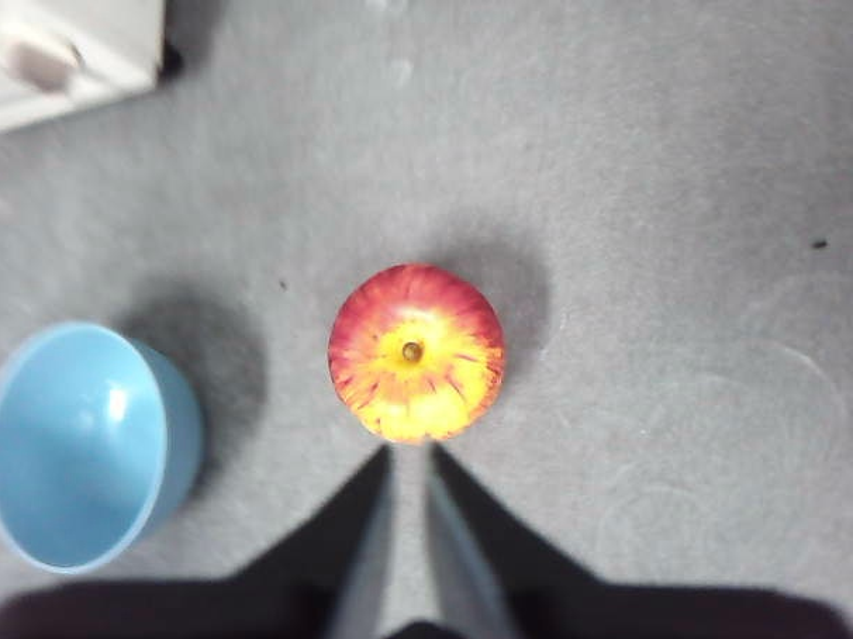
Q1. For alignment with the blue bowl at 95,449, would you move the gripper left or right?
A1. Hmm, left.

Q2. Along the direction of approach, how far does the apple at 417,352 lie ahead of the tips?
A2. Approximately 116 mm.

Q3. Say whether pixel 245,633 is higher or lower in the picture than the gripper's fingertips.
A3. In the picture, pixel 245,633 appears lower than the gripper's fingertips.

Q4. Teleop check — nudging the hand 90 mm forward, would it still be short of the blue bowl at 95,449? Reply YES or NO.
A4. YES

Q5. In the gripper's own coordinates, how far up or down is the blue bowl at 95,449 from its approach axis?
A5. It's 127 mm down in the gripper's frame.

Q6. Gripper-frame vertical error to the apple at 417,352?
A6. Shift 24 mm down.

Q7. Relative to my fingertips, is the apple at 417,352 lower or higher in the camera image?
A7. The apple at 417,352 is higher in the camera image.

